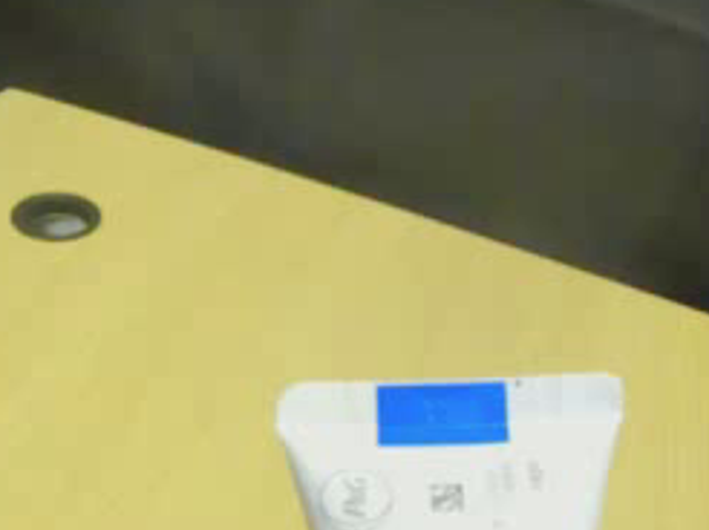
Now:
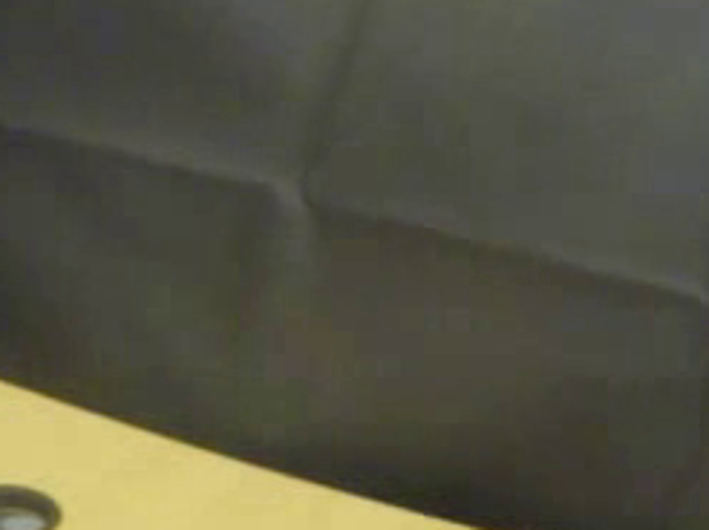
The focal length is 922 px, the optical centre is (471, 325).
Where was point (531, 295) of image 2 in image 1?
[549, 33]
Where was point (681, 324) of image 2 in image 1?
[689, 69]
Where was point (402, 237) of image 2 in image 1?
out of view
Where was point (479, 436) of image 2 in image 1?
[495, 161]
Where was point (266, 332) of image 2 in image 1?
[301, 60]
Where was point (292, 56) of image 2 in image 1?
out of view
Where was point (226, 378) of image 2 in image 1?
[263, 103]
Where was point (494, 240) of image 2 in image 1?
out of view
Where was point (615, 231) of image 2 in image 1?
out of view
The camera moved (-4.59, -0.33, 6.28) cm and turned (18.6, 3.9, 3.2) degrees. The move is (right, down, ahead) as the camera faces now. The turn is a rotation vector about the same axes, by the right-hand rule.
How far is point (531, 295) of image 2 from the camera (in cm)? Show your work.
In image 1: (549, 33)
Lens distortion: too large to triangulate
Depth by eye ≈ 76.4 cm
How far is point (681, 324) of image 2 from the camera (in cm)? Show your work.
In image 1: (689, 69)
Lens distortion: too large to triangulate
Depth by eye ≈ 75.1 cm
